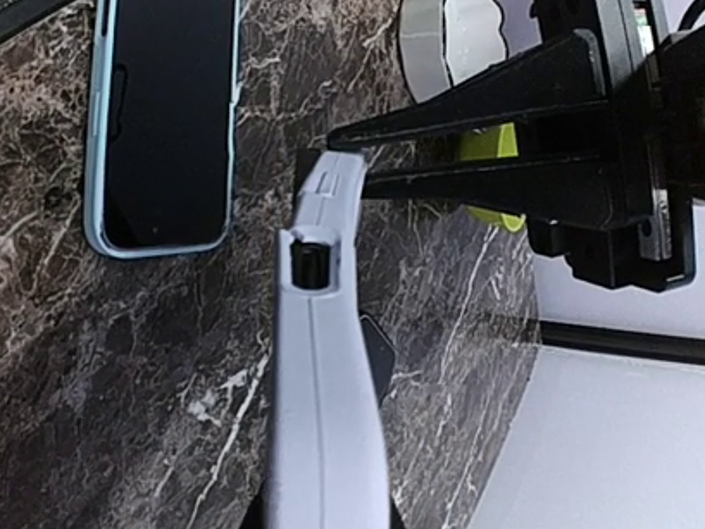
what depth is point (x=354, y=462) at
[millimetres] 57 millimetres
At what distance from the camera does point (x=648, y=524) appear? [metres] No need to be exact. 0.65 metres
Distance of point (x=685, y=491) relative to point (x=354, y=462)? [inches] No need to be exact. 31 inches
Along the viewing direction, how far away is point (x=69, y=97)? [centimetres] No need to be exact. 20 centimetres
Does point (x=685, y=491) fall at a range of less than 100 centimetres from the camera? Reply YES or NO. YES
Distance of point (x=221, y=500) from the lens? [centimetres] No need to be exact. 31 centimetres
